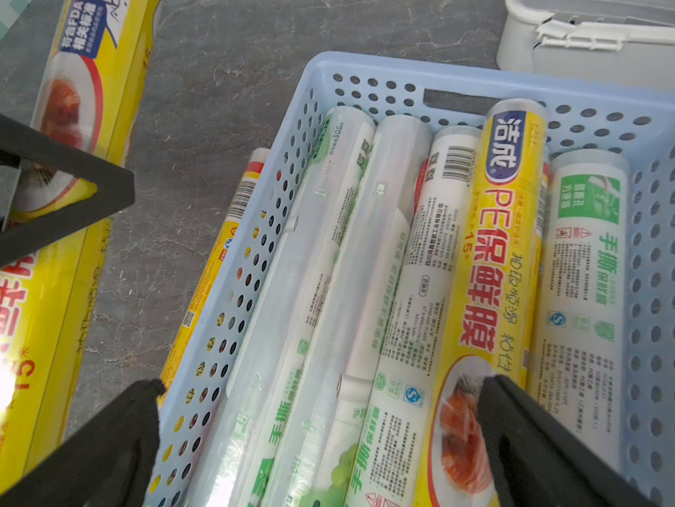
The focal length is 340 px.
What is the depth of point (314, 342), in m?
0.24
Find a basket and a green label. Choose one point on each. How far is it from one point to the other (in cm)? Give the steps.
Basket: at (648, 126), depth ≈ 22.0 cm
Green label: at (588, 200), depth ≈ 22.7 cm
Offset in the image plane ≈ 5.5 cm
Depth offset = 22.7 − 22.0 = 0.7 cm
Total distance = √(offset in the image plane² + depth offset²) = √(5.5² + 0.7²) = 5.5 cm
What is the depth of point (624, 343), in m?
0.20
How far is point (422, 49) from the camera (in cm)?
37.0
